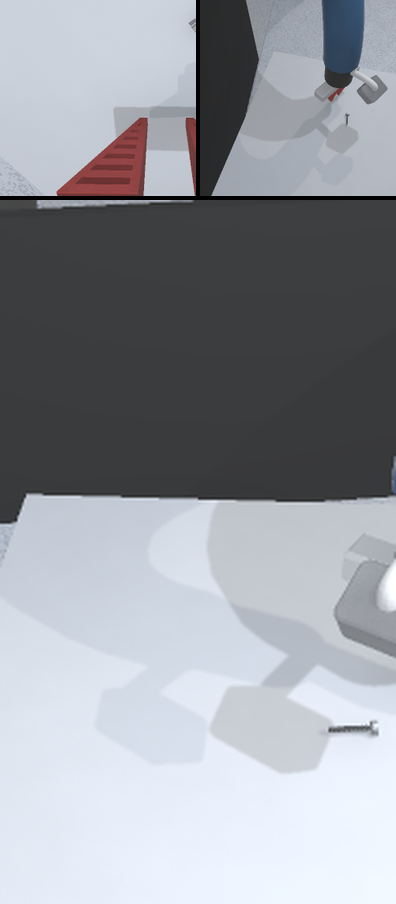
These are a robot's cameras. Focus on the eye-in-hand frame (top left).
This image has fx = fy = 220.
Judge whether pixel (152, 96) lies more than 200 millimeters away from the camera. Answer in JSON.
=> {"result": false}
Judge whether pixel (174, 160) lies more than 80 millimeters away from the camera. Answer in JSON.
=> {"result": true}
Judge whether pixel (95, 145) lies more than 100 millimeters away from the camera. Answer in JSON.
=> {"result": true}
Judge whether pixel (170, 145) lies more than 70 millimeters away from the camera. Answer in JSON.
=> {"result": true}
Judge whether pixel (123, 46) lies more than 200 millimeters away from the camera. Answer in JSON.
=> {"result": false}
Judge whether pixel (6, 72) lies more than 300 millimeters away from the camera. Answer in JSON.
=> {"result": false}
